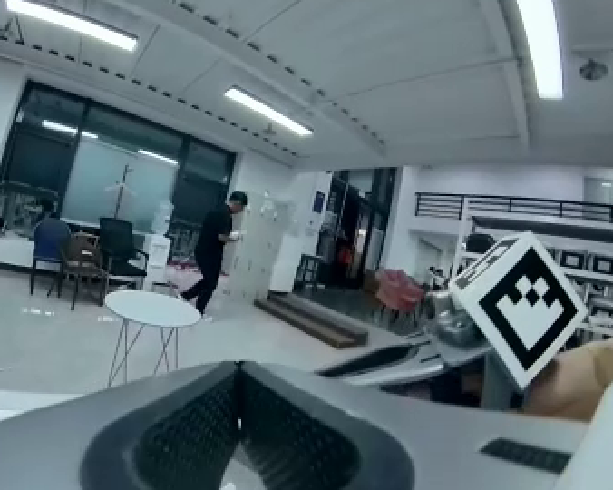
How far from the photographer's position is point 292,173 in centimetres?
523.5

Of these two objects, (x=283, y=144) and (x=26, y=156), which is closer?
(x=26, y=156)

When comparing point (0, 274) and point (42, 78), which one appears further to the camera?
point (42, 78)

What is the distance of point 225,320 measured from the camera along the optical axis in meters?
3.277

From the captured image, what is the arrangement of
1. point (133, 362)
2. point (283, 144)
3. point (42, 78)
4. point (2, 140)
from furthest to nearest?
point (283, 144)
point (42, 78)
point (2, 140)
point (133, 362)

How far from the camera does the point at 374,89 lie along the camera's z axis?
2713 mm

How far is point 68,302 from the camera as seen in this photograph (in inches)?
83.59

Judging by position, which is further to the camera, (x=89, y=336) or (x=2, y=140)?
(x=2, y=140)

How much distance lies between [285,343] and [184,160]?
10.442 feet

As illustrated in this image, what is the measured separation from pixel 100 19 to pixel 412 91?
319.8 centimetres

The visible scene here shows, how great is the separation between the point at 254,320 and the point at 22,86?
178.83 inches

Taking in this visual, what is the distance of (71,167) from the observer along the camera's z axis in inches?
110.16

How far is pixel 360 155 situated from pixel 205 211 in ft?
8.928

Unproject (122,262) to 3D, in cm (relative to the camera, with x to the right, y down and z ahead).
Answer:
(-218.1, 23.3, 278.2)

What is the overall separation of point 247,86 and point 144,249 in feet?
8.517

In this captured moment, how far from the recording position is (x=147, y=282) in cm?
322.5

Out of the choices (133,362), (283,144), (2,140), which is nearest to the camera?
(133,362)

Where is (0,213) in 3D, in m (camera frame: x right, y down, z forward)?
(-3.956, -0.390, 2.166)

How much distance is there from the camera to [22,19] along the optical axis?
4.284ft

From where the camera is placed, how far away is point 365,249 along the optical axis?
235.83 inches

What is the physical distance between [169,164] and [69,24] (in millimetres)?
2662

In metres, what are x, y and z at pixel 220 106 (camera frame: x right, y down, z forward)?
(-1.161, -2.014, 3.509)

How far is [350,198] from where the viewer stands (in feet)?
18.949
